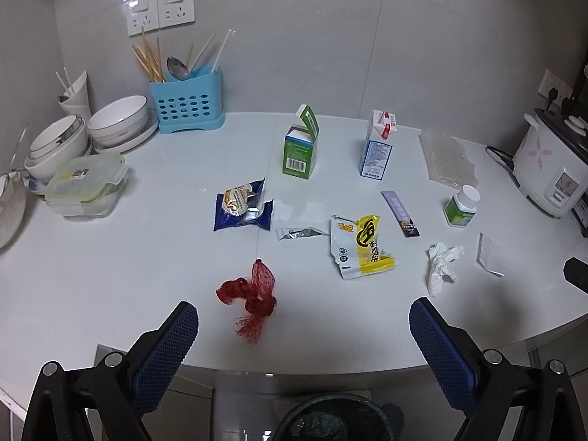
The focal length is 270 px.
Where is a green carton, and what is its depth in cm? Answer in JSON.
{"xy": [301, 148], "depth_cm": 39.6}
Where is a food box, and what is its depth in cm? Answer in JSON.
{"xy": [84, 184], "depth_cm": 32.2}
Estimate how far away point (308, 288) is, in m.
0.321
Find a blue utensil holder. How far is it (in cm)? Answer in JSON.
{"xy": [186, 97], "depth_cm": 46.2}
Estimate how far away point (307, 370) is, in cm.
25.8
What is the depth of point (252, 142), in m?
0.506
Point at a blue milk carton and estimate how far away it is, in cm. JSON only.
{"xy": [377, 149], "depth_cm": 41.4}
